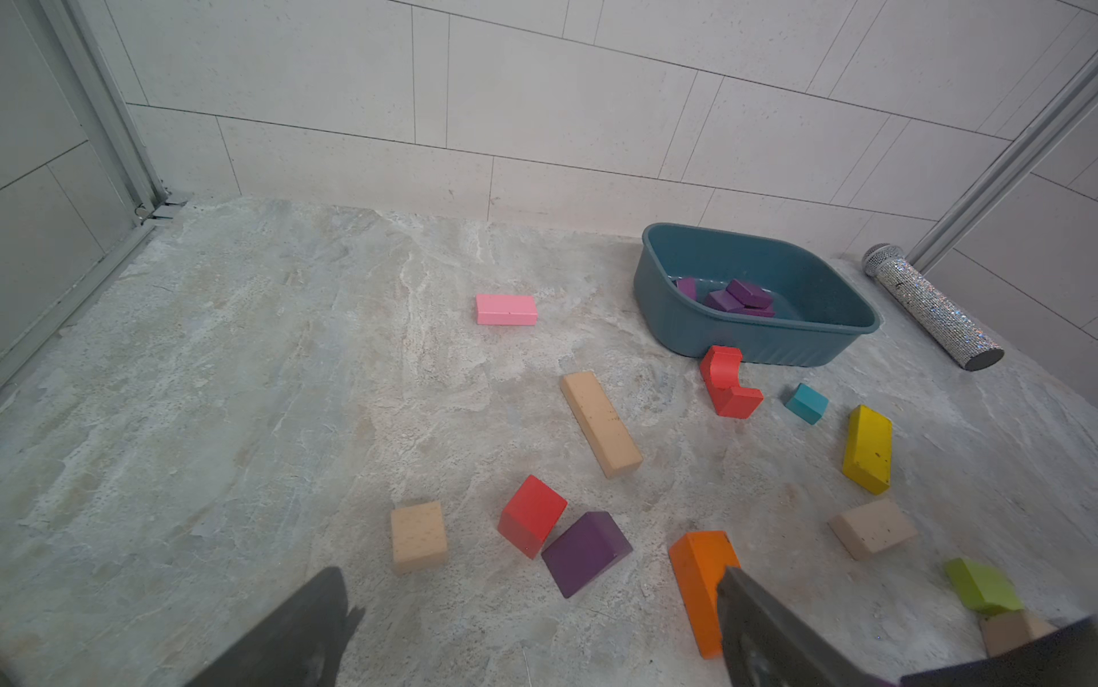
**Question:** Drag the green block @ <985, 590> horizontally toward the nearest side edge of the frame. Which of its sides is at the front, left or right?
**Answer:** Right

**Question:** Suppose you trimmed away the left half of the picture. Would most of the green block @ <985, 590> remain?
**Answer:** Yes

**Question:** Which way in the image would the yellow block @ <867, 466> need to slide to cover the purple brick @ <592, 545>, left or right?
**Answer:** Left

